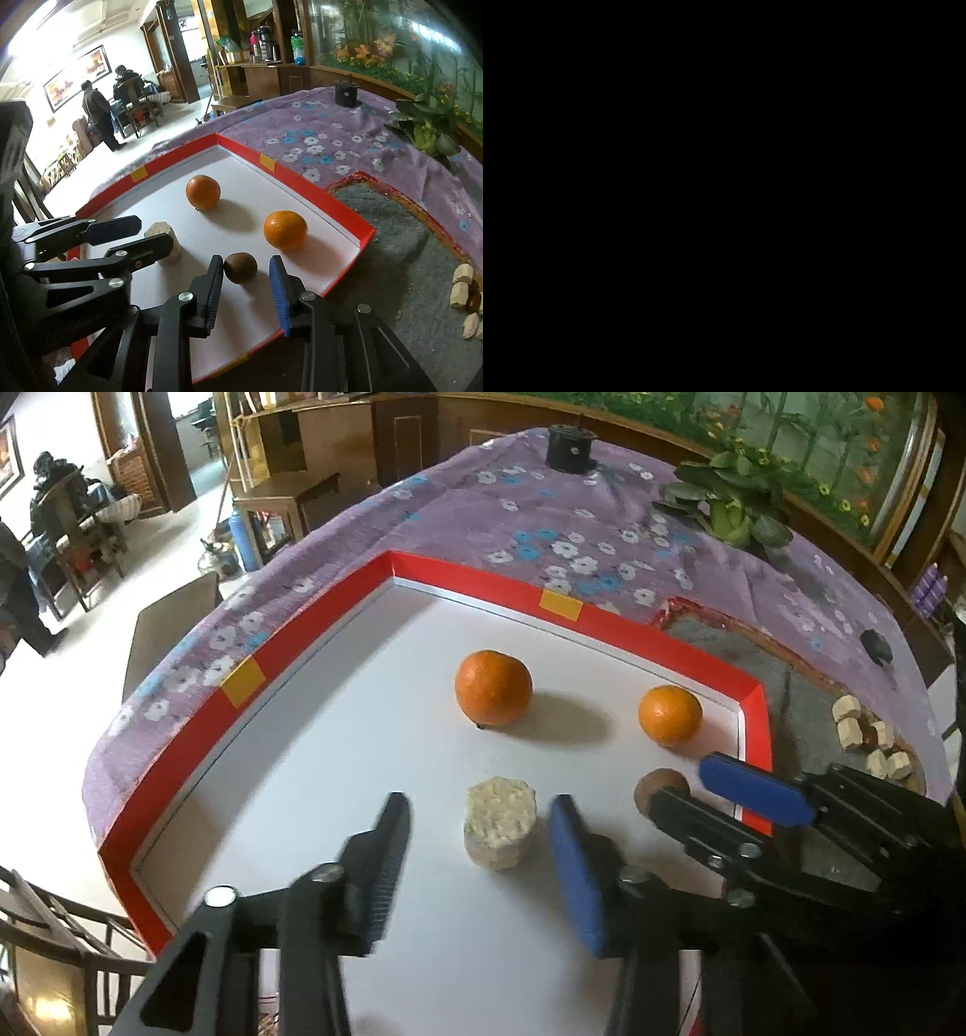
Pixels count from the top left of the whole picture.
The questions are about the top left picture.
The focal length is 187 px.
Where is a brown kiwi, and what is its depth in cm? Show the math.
Position in the image: (241, 267)
Edges: (236, 252), (245, 283)
Size in pixels = √((245 - 236)² + (283 - 252)²) = 32 px
Real size ≈ 2.2 cm
Depth = focal length · real size / size in pixels = 187 · 2.2 / 32 = 12.9 cm
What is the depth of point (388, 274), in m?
0.118
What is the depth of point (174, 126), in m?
2.395
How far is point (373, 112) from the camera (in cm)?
32.5
